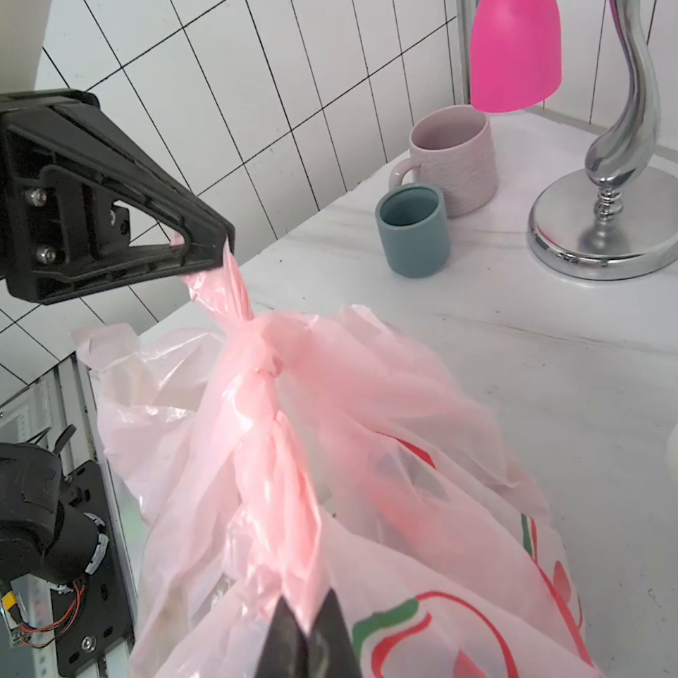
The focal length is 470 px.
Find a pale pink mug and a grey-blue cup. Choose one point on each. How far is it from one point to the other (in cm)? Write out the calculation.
Pale pink mug: at (452, 162), depth ≈ 53.6 cm
Grey-blue cup: at (410, 212), depth ≈ 54.6 cm
Gap across the image ≈ 6.8 cm
Depth gap = 54.6 - 53.6 = 1.0 cm
Straight-line distance = √(gap across the image² + depth gap²) = √(6.8² + 1.0²) = 6.9 cm
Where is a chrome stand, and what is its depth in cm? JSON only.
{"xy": [612, 218], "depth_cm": 47.6}
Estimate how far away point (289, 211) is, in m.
0.727
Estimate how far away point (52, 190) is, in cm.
17.5
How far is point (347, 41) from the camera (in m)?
0.635
